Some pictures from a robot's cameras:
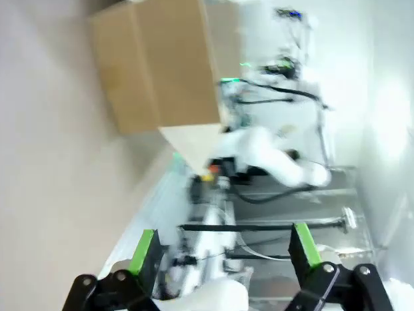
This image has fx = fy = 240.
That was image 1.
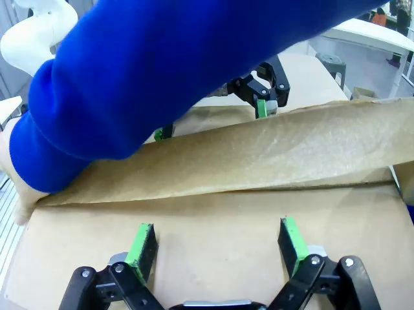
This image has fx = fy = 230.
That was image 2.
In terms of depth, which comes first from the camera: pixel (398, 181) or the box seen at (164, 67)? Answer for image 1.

The box seen at (164, 67)

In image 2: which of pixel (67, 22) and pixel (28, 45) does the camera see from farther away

Pixel (67, 22)

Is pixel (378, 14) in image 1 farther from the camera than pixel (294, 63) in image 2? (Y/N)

Y

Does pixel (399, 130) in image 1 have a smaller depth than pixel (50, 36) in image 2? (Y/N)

N

